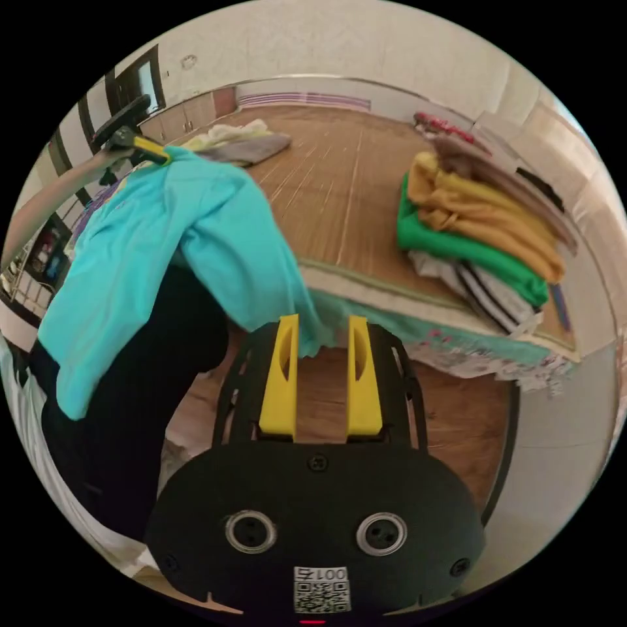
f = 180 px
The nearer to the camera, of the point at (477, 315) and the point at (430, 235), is the point at (430, 235).
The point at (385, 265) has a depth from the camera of 10.8 inches.
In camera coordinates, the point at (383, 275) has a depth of 10.5 inches.
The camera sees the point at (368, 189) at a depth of 14.4 inches.
